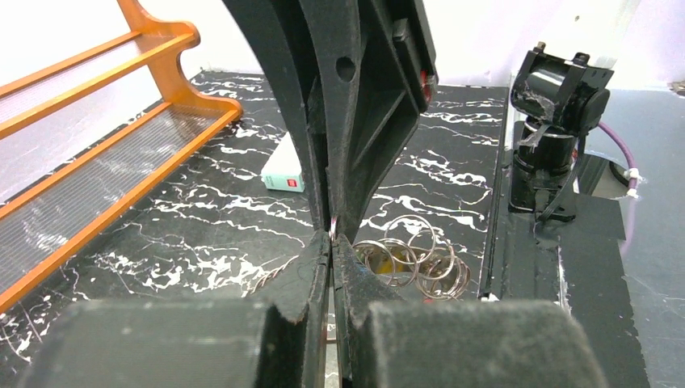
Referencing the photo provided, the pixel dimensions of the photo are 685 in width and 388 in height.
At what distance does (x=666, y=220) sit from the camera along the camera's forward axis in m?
0.376

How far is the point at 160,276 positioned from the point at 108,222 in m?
0.123

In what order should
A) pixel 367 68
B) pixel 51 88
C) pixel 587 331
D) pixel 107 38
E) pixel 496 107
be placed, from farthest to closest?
pixel 107 38 > pixel 496 107 > pixel 51 88 > pixel 587 331 > pixel 367 68

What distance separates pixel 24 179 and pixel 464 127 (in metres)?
0.729

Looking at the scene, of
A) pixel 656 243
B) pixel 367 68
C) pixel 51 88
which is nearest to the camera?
pixel 367 68

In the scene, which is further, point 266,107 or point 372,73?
point 266,107

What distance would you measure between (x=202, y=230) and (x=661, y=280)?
0.493 metres

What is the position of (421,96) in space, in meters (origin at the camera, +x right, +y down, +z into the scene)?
(0.040, -0.047, 0.163)

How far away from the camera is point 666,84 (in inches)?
22.76

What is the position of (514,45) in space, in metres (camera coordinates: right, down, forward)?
(0.325, -0.276, 0.629)

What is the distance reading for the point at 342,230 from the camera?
0.152 meters

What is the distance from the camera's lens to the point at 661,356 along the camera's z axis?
27.7cm

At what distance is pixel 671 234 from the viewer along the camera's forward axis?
36.2 centimetres

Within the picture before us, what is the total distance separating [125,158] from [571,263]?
65.8 cm

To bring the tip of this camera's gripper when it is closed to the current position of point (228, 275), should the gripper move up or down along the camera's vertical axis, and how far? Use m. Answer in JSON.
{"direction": "down", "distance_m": 0.069}

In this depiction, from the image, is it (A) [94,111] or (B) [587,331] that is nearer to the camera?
(B) [587,331]

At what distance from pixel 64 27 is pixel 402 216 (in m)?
0.642

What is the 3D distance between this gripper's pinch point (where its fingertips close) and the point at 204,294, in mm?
275

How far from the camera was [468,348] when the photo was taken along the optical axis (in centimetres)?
3.0

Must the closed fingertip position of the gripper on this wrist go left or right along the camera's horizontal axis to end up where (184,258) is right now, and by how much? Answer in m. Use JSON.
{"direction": "left", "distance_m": 0.178}

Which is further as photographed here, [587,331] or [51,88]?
[51,88]

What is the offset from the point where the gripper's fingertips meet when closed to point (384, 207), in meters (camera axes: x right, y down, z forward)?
(0.063, -0.005, 0.291)

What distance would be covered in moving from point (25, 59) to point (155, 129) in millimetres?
208

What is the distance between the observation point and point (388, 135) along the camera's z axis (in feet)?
0.524

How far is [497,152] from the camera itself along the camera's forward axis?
497mm

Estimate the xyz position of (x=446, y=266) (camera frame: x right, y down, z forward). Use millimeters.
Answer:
(115, 72, 365)

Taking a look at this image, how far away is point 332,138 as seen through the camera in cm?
13.9
